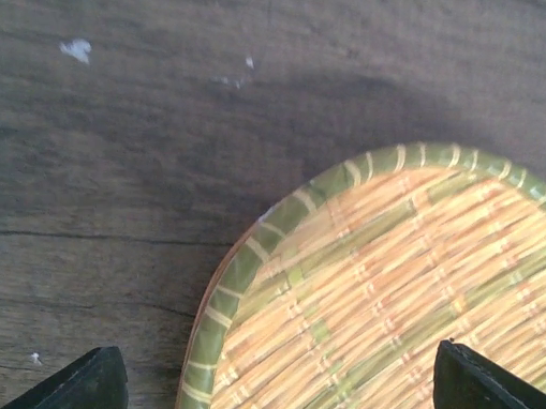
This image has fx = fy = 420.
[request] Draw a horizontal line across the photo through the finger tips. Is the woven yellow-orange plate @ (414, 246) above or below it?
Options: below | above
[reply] above
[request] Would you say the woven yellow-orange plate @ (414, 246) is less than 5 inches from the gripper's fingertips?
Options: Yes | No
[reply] Yes
